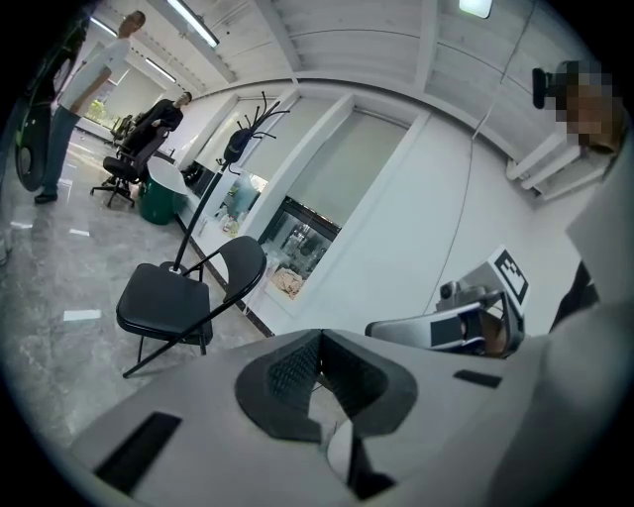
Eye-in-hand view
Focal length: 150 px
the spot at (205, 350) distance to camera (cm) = 46.0
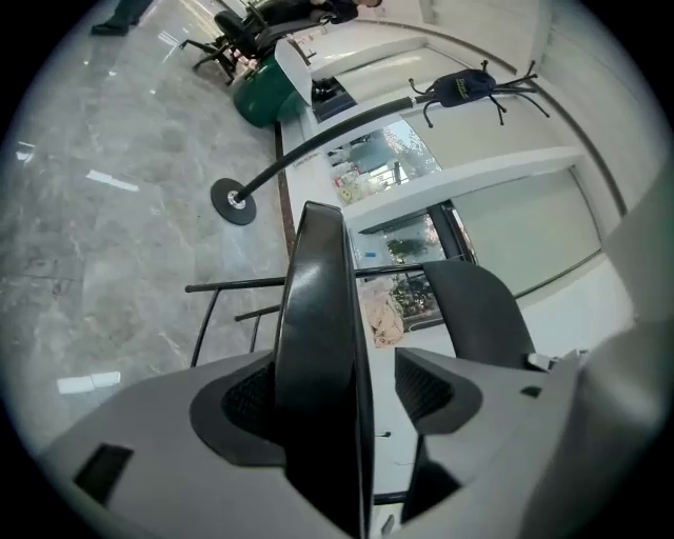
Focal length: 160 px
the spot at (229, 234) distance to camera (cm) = 70.3
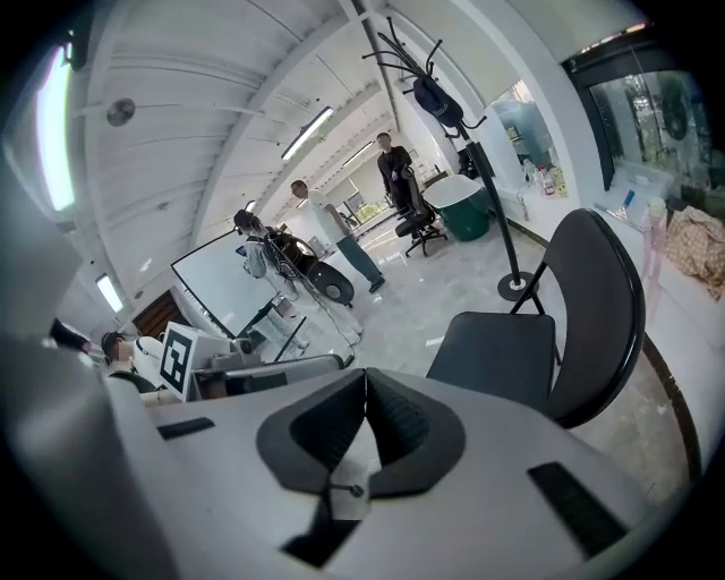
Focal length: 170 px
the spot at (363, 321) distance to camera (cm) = 197.7
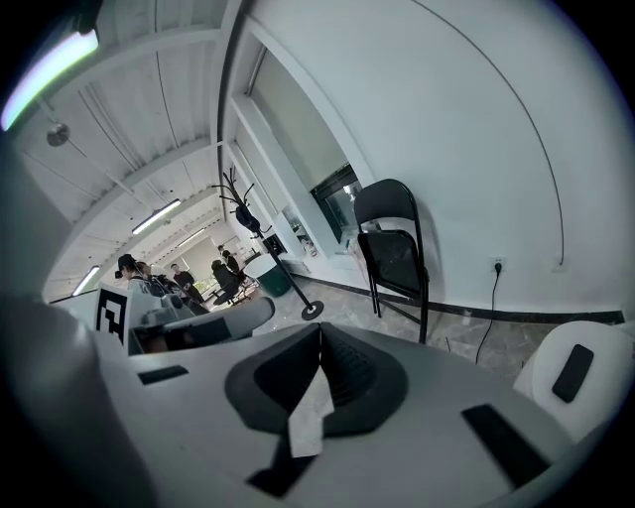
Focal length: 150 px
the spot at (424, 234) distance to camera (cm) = 72.7
